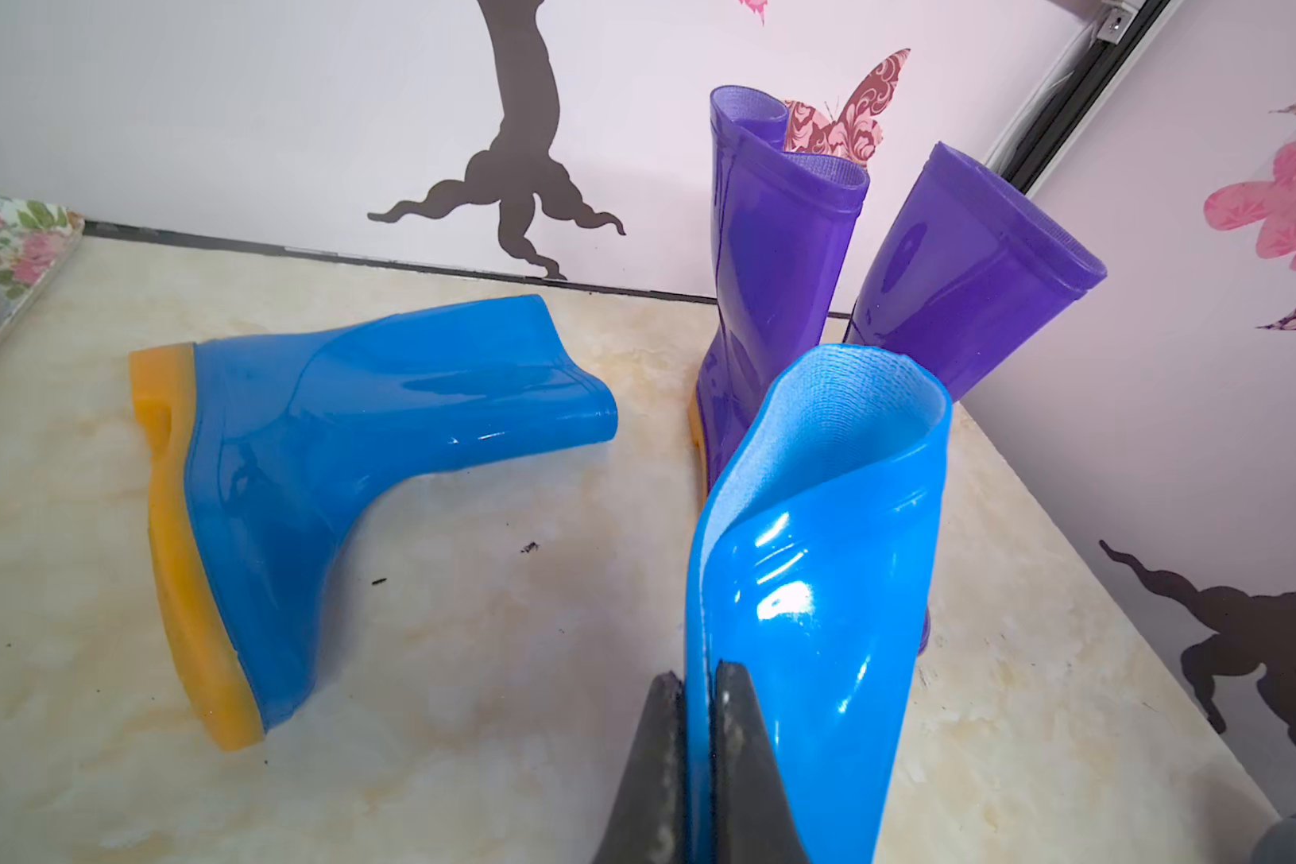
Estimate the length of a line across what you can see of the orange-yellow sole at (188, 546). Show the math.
Real span ≈ 21.5 cm
Edges: (152, 349), (226, 749)
Span in the image = sqrt((226 - 152)^2 + (749 - 349)^2) = 407 px
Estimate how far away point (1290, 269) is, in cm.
49.1
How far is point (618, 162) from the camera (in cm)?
57.5
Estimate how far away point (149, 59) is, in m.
0.41
